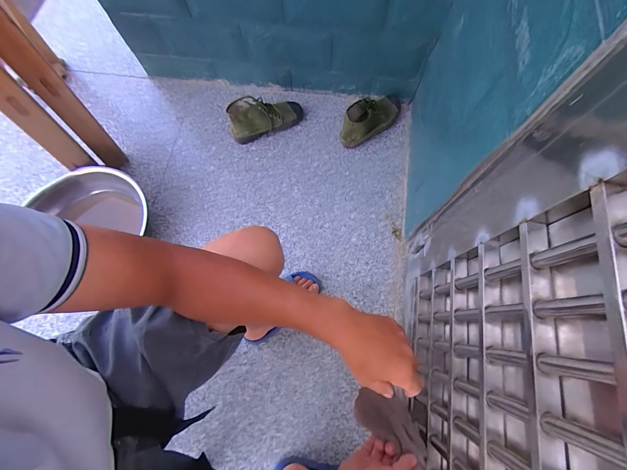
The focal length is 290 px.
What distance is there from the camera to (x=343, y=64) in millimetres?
924

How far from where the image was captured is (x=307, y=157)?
0.99 m

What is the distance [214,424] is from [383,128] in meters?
1.01

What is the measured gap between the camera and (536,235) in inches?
13.85

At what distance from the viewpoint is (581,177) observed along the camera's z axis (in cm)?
27.6

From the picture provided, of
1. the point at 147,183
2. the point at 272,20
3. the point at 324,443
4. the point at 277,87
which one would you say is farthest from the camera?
the point at 277,87

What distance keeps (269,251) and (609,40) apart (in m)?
0.41

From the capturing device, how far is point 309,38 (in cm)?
86.4

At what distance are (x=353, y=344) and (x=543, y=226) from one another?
0.27 m

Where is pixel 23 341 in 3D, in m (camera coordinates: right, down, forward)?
(-0.220, 0.081, 0.219)

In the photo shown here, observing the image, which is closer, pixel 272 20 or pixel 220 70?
pixel 272 20

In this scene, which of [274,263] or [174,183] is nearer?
[274,263]

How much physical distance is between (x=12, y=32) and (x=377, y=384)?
941 millimetres

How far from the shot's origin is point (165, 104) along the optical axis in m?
1.00

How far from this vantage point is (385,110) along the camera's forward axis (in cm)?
96.5

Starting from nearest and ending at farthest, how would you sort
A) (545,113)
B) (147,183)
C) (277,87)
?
(545,113) → (147,183) → (277,87)

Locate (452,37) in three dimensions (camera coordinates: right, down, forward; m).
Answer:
(0.329, -0.467, 0.684)

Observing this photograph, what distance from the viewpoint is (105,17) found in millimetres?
1021

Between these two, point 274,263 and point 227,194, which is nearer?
point 274,263

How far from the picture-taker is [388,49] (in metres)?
0.90

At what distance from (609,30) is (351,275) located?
27.29 inches

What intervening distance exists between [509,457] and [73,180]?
3.625 ft

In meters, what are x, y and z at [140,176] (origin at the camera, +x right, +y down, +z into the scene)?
(-0.560, -0.189, 0.938)
